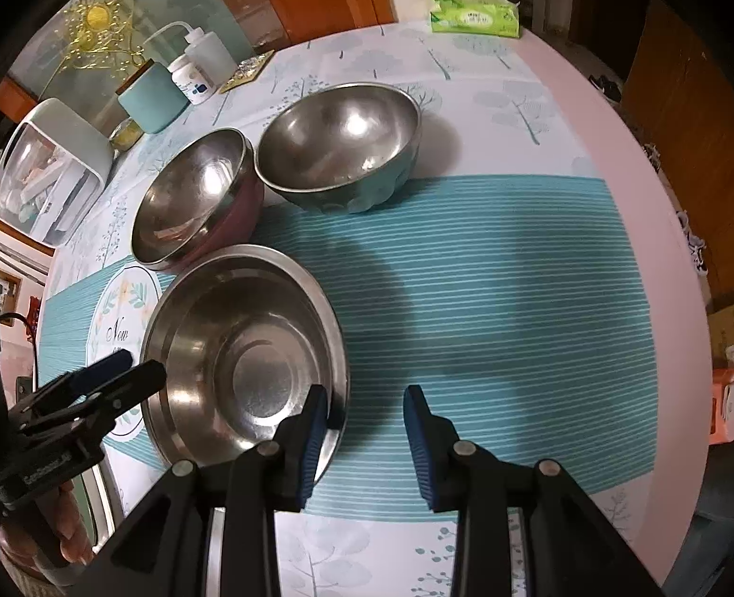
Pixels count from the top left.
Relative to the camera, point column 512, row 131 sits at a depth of 19.6 cm.
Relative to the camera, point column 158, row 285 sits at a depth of 23.2 cm.
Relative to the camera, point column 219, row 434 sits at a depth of 16.1 cm.
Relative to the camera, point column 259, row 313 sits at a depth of 18.2 cm.
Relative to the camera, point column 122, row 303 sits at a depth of 24.4 cm.
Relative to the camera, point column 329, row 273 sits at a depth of 19.1 cm.
